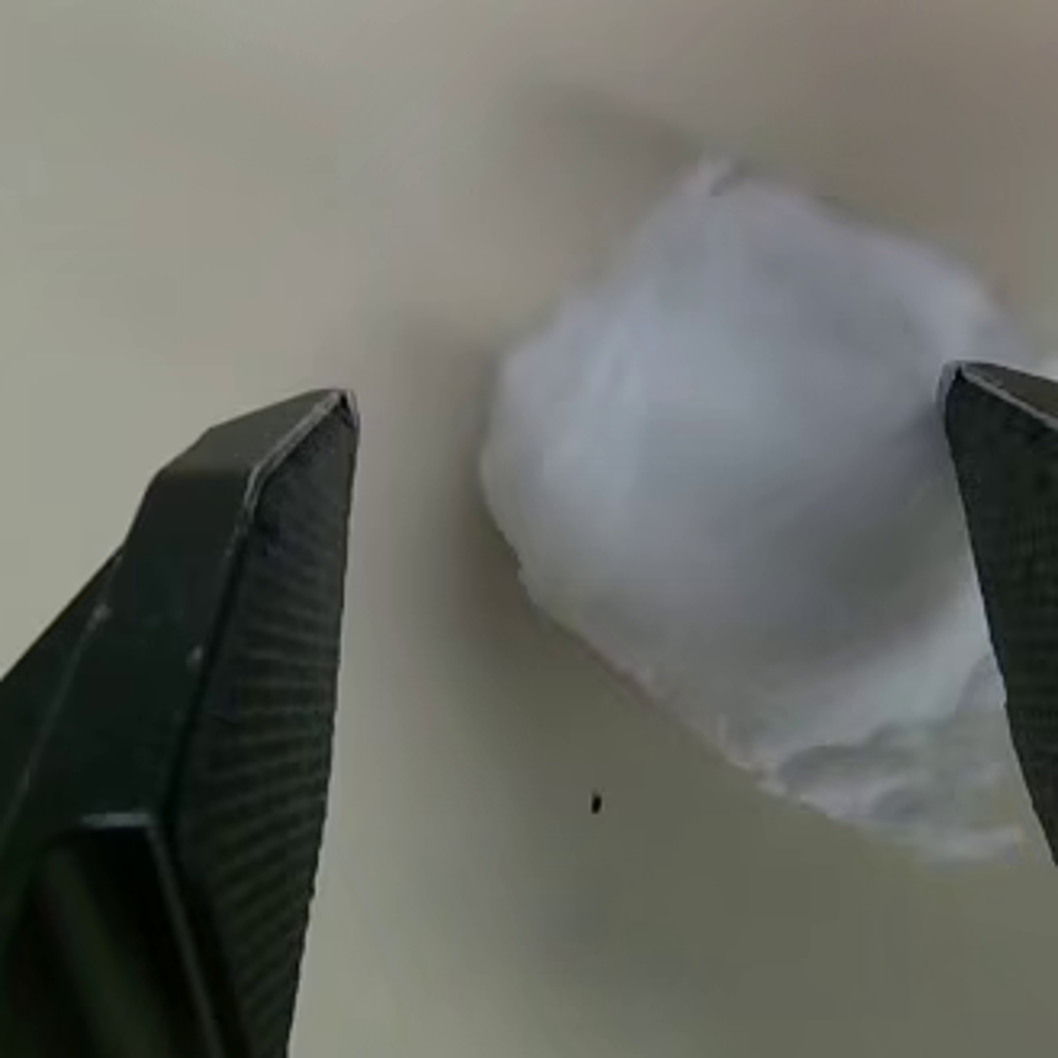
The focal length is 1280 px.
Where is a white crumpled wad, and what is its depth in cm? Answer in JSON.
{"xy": [786, 509], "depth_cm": 9.9}
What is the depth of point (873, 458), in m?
0.100
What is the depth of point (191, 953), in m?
0.060
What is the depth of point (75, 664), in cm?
6.4
